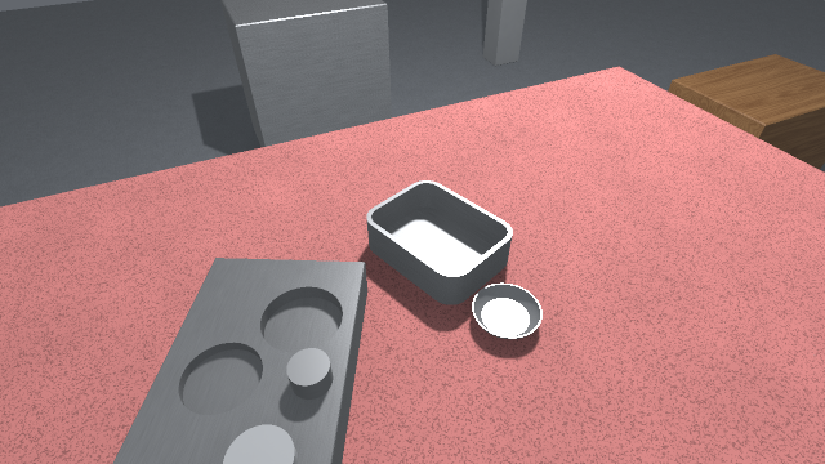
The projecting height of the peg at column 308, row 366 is 1.5 centimeters.
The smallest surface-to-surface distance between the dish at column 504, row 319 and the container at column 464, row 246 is 0.7 centimeters.
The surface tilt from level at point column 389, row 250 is 90°.
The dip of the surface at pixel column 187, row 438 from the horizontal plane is 0°.
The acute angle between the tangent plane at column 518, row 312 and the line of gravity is 89°.
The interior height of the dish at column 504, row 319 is 0.9 centimeters.
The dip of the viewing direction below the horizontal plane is 42°.
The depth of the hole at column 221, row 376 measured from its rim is 0.8 centimeters.
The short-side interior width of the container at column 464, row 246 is 7.3 centimeters.
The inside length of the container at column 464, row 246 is 9.8 centimeters.
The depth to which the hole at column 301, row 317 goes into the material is 1.1 centimeters.
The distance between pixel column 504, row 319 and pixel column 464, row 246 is 8.0 centimeters.
